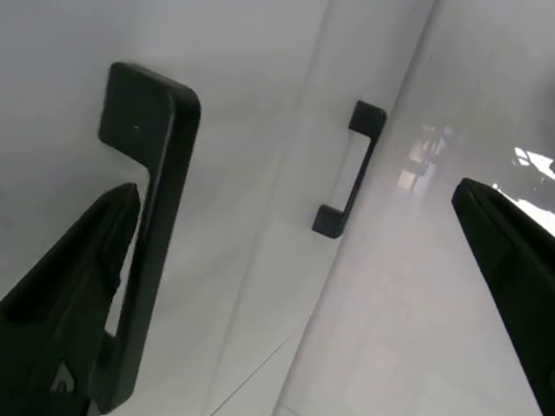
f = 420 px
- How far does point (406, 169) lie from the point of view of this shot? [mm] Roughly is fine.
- 473 millimetres
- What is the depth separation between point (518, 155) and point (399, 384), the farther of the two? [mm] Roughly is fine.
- 94 millimetres
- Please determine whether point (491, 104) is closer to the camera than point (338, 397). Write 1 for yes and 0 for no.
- 1
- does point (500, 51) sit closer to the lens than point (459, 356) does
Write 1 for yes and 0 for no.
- 1
